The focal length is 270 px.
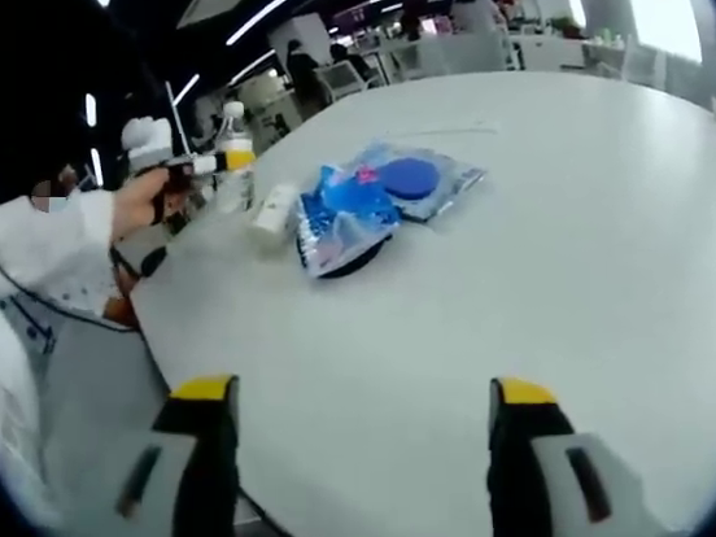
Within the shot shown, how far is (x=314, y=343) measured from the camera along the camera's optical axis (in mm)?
234

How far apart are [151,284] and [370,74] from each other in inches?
117.36

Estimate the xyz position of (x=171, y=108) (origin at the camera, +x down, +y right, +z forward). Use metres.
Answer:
(-0.429, -0.506, 0.512)

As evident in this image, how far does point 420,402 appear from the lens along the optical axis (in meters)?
0.17

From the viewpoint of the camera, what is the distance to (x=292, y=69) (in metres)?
2.81

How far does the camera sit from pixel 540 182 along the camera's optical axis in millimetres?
257

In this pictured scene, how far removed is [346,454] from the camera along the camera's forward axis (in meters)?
0.16

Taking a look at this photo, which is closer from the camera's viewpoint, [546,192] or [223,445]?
[223,445]

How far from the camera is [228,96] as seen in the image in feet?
13.87

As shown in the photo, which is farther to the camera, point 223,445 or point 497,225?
point 497,225

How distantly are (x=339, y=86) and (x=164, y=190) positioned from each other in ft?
9.36

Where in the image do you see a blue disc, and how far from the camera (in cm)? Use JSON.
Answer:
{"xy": [418, 183], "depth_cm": 32.3}

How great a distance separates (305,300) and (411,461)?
185mm

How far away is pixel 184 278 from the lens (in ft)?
1.44

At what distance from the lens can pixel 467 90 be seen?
1.933 feet

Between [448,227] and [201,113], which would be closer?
[448,227]

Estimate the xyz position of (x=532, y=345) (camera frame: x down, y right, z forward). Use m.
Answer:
(0.055, 0.122, 0.157)

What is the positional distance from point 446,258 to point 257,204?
0.42 metres
